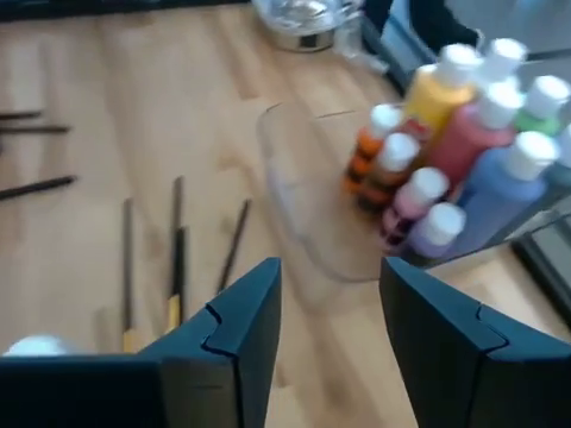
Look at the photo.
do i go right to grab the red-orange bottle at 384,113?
Yes

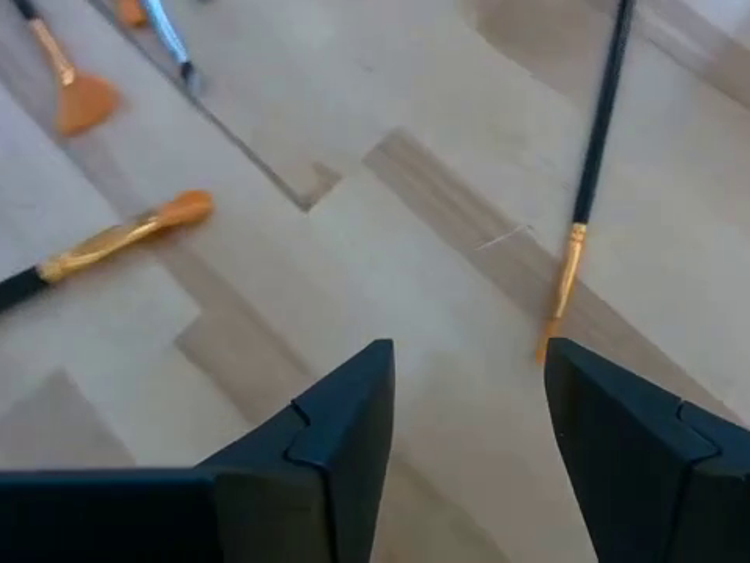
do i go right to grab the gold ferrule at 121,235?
No

